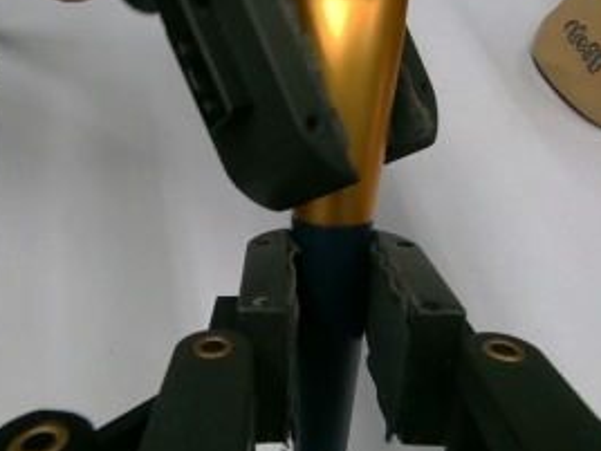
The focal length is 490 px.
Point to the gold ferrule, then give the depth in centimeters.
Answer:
(348,88), 8.2 centimeters

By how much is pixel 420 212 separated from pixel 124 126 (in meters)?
0.148

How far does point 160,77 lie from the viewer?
253 mm

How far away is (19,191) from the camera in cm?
20.9

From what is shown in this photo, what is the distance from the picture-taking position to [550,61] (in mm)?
275

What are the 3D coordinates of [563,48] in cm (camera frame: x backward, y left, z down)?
(-26.4, -13.9, -9.4)

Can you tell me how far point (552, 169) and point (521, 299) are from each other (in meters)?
0.080

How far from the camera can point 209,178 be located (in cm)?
22.5

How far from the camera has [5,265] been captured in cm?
19.2

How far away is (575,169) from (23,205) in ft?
0.877

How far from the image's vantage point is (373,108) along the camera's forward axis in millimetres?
83

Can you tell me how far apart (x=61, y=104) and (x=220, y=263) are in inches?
4.63

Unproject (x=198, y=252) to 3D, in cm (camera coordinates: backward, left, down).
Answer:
(-20.7, 4.4, 1.2)

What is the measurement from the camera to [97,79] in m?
0.247

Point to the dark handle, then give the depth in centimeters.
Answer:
[328,301], 8.7 centimeters

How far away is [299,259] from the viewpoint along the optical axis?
3.50 inches

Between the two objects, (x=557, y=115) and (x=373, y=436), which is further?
(x=557, y=115)

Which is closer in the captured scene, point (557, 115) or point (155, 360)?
point (155, 360)

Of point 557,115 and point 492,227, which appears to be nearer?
point 492,227
